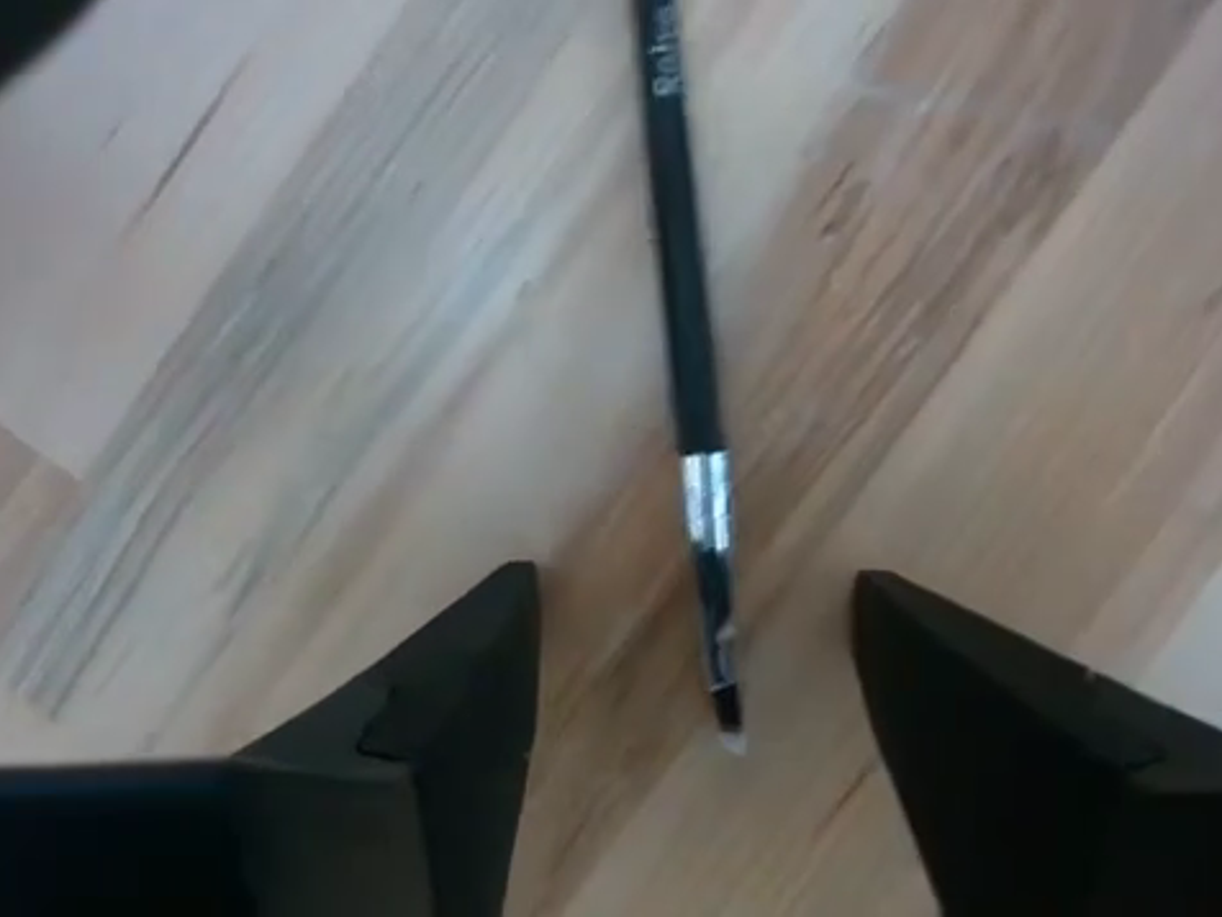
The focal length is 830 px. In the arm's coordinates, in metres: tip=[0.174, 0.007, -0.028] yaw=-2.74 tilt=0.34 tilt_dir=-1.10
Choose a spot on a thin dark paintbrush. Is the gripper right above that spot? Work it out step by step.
Thin dark paintbrush: pixel (697, 407)
Where the gripper would land: (713, 607)
Gap right in the picture ~ -0.003 m
Gap up in the picture ~ 0.025 m
Picture right, in the arm's axes = (cos(yaw), sin(yaw)) = (cos(-2.74), sin(-2.74)) = (-0.920, -0.391)
Picture up, in the arm's axes = (-sin(yaw), cos(yaw)) = (0.391, -0.920)
Move = gap right * picture right + gap up * picture up = -0.003 * (-0.920, -0.391) + 0.025 * (0.391, -0.920) = (0.013, -0.022) m
Goal = tip + move = (0.174, 0.007) + (0.013, -0.022) = (0.187, -0.015) m
Distance to move = sqrt(0.013**2 + (-0.022)**2) = 0.026 m
Lined up (within 0.02 m)? 0.026 >= 0.02, so no
